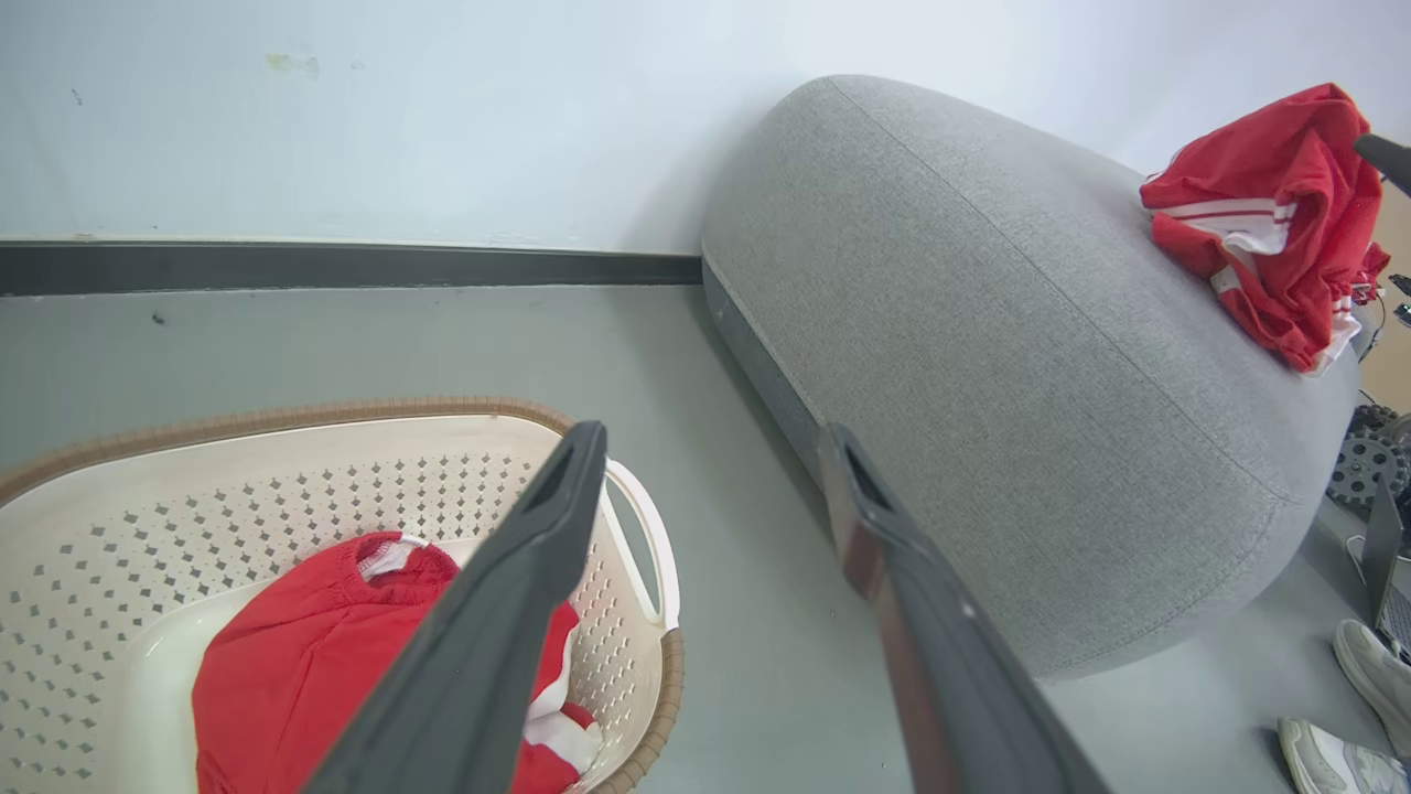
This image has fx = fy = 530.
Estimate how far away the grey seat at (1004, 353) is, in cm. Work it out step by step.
Physical size ~ 52.1 cm
Endpoints: (752, 135), (1269, 581)
Apparent size = sqrt((1269 - 752)**2 + (581 - 135)**2) = 683 px
Depth = focal length * physical size / apparent size = 530 * 52.1 / 683 = 40.4 cm
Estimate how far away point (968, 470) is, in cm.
38.3
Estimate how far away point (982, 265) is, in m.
0.37
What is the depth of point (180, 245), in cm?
40.7
